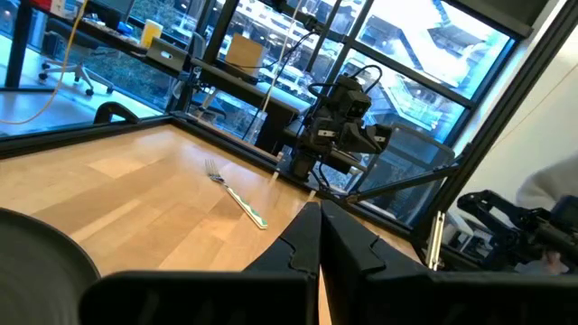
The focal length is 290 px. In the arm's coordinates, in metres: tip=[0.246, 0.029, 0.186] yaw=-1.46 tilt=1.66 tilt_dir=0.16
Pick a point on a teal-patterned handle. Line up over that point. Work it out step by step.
Teal-patterned handle: at (259, 221)
Where the gripper would land: below the picture
Offset right in the picture ≈ 0.016 m
Offset up in the picture ≈ 0.369 m
Picture right, in the arm's axes = (cos(yaw), sin(yaw)) = (cos(-1.46), sin(-1.46)) = (0.111, -0.994)
Picture up, in the arm's axes = (-sin(yaw), cos(yaw)) = (0.994, 0.111)
Move = offset right × picture right + offset up × picture up = 0.016 × (0.111, -0.994) + 0.369 × (0.994, 0.111) = (0.369, 0.025) m
Target = tip + move = (0.246, 0.029) + (0.369, 0.025) = (0.615, 0.054) m
Length of the move = √(0.369² + 0.025²) = 0.370 m
Lined up already (within 0.02 m)? 0.370 ≥ 0.02, so no
